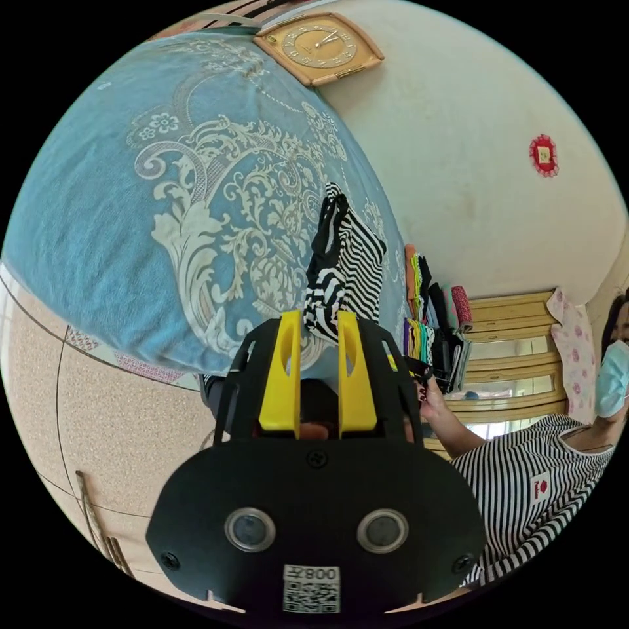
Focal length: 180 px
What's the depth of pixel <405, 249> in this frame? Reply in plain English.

The depth of pixel <405, 249> is 1147mm.

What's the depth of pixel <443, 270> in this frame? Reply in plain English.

The depth of pixel <443, 270> is 1378mm.

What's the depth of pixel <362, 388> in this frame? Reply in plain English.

The depth of pixel <362, 388> is 74mm.

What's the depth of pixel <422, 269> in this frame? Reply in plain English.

The depth of pixel <422, 269> is 1072mm.

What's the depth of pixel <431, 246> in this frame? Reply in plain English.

The depth of pixel <431, 246> is 1185mm.

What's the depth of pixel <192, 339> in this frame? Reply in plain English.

The depth of pixel <192, 339> is 138mm.

